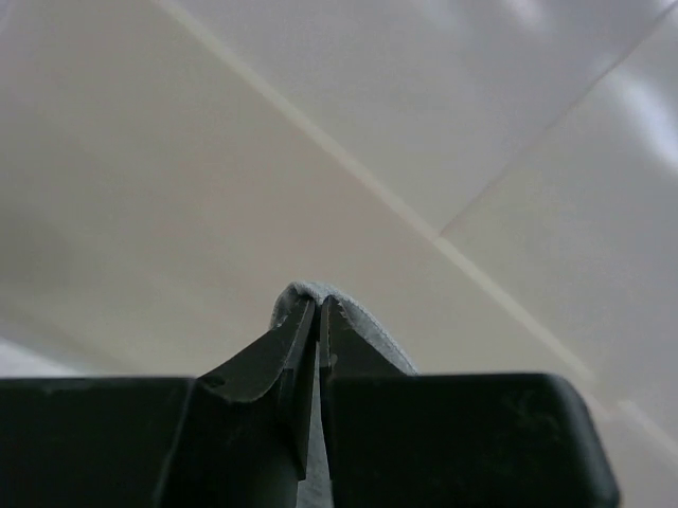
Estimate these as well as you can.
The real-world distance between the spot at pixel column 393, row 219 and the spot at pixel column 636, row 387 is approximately 68 cm.
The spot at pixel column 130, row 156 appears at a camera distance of 55 cm.
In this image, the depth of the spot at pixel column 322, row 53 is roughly 52 cm.
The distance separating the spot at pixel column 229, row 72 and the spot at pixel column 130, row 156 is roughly 17 cm.
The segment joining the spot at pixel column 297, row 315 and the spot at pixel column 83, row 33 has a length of 54 cm.
